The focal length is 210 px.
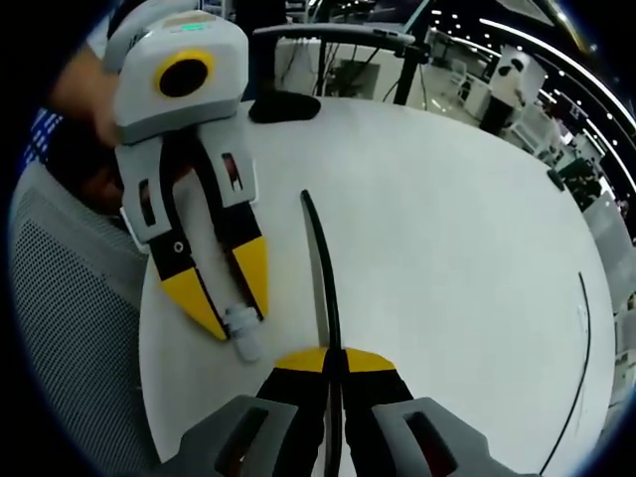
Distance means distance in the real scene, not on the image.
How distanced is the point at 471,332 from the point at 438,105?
12.384ft

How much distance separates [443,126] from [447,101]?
399.6 centimetres

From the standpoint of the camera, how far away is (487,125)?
2.150 m

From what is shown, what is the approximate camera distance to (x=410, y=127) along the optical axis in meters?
0.277

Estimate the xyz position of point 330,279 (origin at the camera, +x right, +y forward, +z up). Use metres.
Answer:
(0.002, 0.138, -0.021)

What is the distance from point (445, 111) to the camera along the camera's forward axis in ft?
7.931

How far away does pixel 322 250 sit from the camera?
0.489 feet

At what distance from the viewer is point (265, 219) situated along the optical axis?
16.6 centimetres

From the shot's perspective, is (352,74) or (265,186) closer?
(265,186)

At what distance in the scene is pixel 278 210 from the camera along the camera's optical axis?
0.171 metres

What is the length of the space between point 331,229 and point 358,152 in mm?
113

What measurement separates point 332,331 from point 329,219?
90 mm

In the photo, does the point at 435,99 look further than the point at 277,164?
Yes

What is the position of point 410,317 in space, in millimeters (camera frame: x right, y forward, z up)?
(60, 136, -50)

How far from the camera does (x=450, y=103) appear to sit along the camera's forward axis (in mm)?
2705

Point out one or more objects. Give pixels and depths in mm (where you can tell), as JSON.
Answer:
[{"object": "gland", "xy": [242, 329], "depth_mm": 113}, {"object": "black cable", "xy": [329, 278]}]

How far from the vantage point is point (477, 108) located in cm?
234.3

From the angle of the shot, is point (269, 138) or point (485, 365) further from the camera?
point (269, 138)
